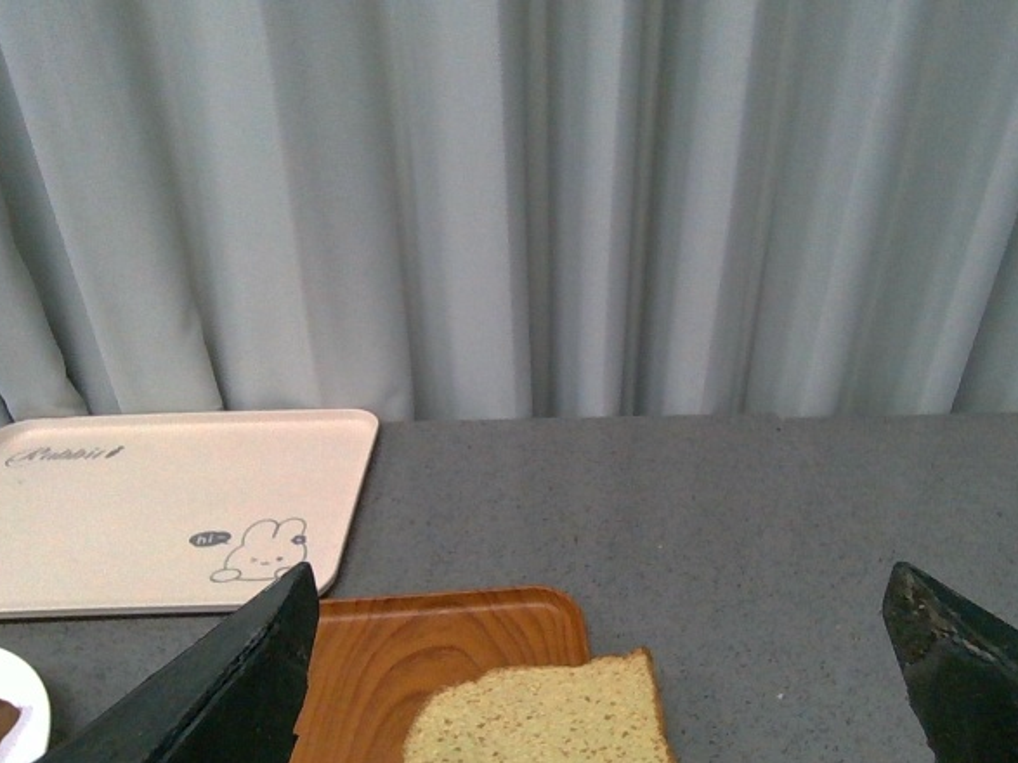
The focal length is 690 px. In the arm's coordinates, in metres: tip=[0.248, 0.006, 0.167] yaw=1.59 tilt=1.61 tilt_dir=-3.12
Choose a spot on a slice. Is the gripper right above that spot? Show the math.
Slice: pixel (545, 758)
Where the gripper would land: below the picture
Offset right in the picture ≈ -0.008 m
Offset up in the picture ≈ 0.158 m
Picture right, in the arm's axes = (cos(yaw), sin(yaw)) = (cos(1.59), sin(1.59)) = (-0.019, 1.000)
Picture up, in the arm's axes = (-sin(yaw), cos(yaw)) = (-1.000, -0.019)
Move = offset right × picture right + offset up × picture up = -0.008 × (-0.019, 1.000) + 0.158 × (-1.000, -0.019) = (-0.158, -0.011) m
Goal = tip + move = (0.248, 0.006) + (-0.158, -0.011) = (0.090, -0.005) m
Distance to move = √((-0.158)² + (-0.011)²) = 0.158 m
Lined up (within 0.02 m)? 0.158 ≥ 0.02, so no
